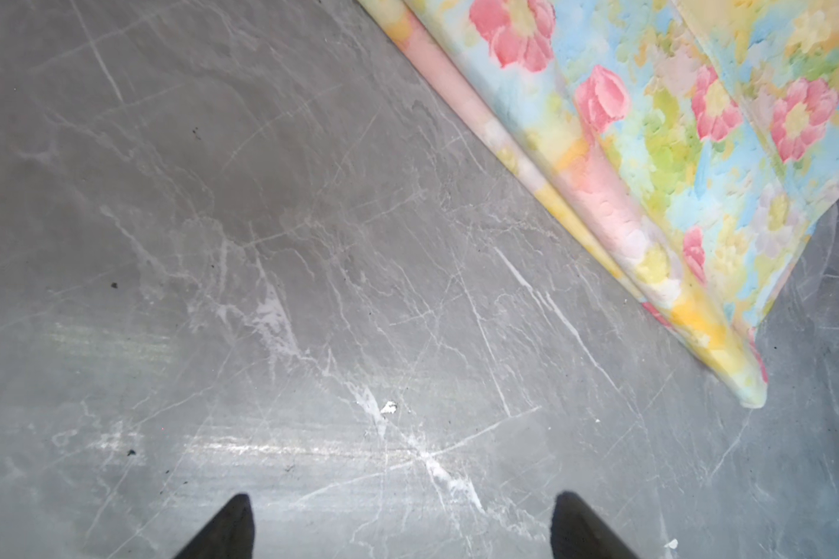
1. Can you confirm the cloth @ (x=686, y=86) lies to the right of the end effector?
Yes
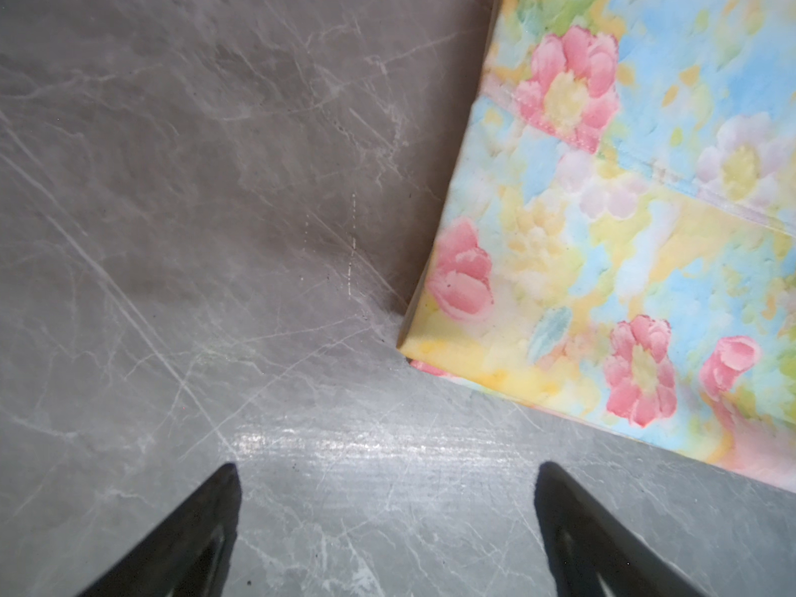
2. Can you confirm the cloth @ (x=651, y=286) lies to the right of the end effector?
Yes
